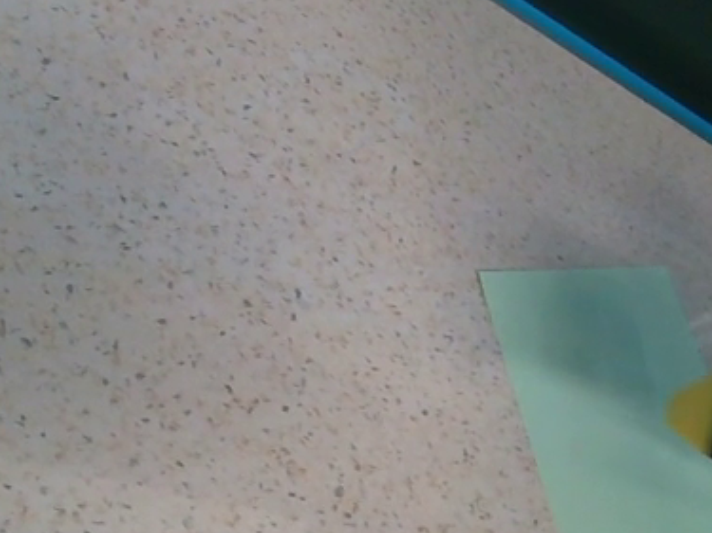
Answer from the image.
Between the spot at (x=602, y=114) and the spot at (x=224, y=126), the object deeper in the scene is the spot at (x=602, y=114).
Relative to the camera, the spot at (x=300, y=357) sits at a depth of 30.4 cm.
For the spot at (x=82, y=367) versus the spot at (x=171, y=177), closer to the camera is the spot at (x=82, y=367).
